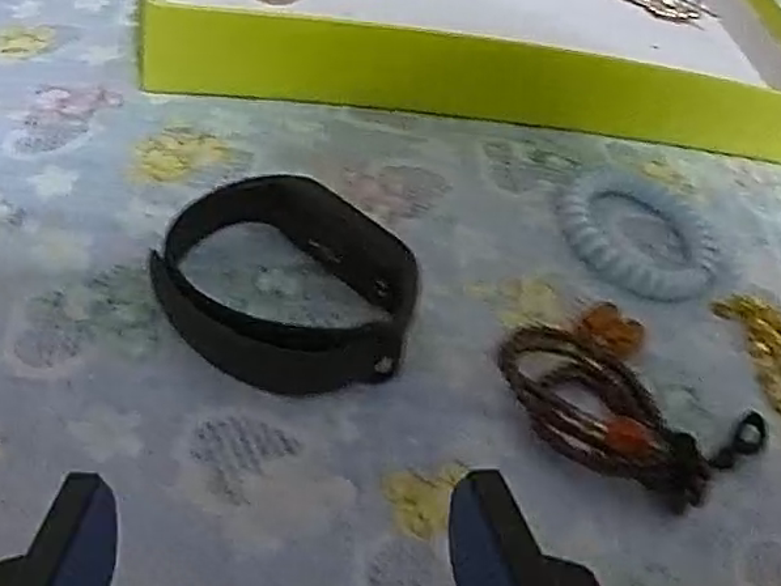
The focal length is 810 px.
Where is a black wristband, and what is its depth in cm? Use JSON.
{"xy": [293, 360], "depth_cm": 17.5}
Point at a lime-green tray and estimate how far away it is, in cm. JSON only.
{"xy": [221, 52], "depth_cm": 24.5}
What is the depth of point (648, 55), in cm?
31.1
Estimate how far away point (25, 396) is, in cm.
17.4
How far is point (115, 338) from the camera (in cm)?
18.8
